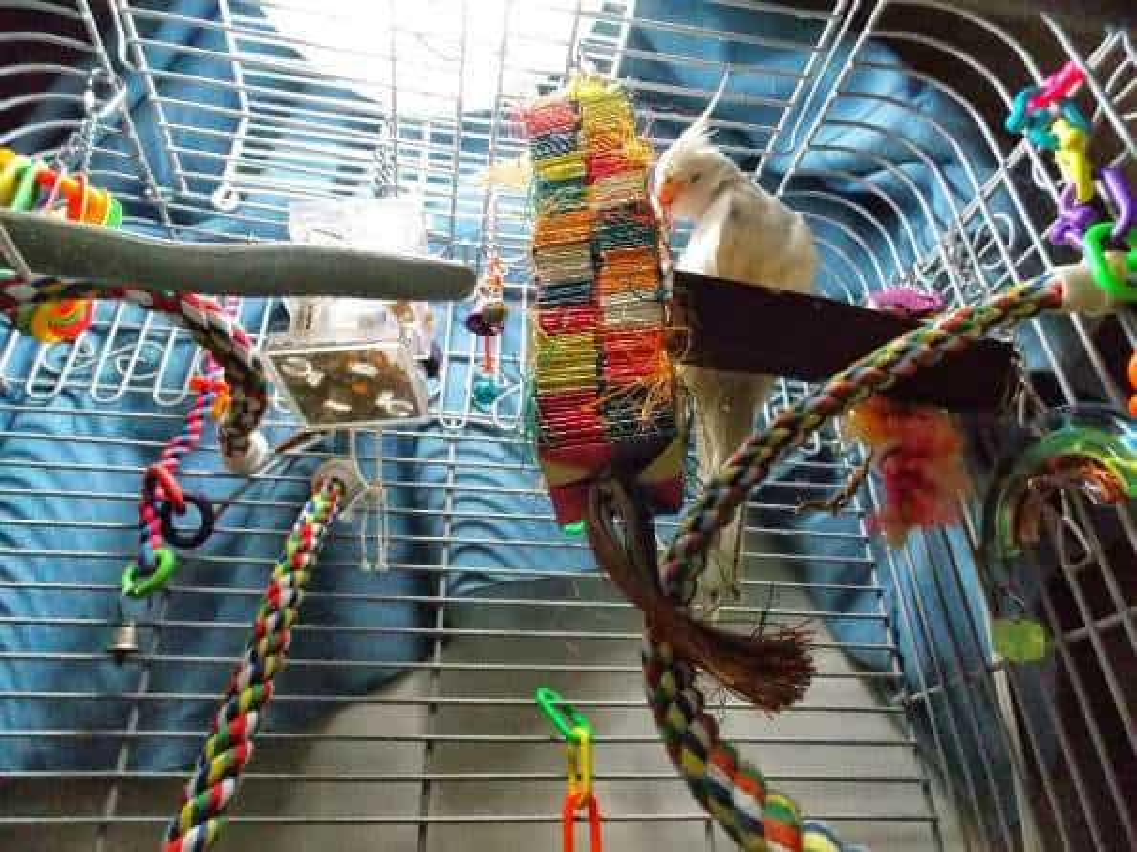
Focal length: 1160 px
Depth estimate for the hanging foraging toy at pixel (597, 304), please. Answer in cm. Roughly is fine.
56 centimetres
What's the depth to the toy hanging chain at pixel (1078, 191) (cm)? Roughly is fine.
61 centimetres
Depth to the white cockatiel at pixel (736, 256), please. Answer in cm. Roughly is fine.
64 centimetres
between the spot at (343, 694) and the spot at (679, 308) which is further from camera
the spot at (343, 694)
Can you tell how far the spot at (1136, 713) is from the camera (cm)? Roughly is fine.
60 centimetres
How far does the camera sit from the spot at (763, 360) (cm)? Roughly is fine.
61 centimetres
